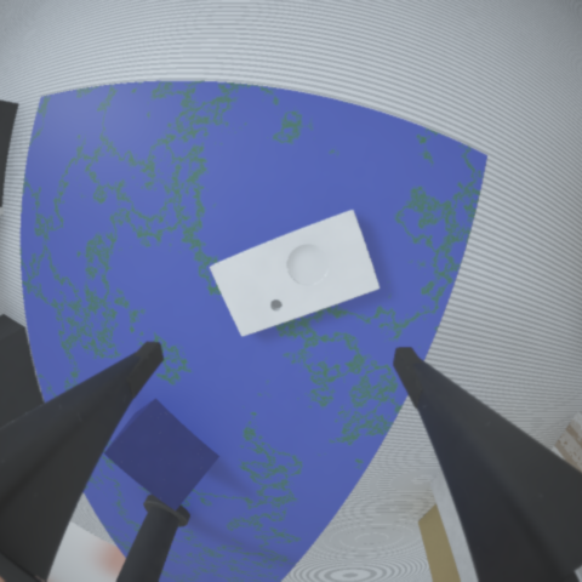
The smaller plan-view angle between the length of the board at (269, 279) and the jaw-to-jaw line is 22°.
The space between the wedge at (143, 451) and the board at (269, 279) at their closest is 0.158 meters.
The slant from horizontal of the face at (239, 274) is 0°.
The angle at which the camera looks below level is 73°.
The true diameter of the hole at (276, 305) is 0.011 meters.
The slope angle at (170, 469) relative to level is 54°.
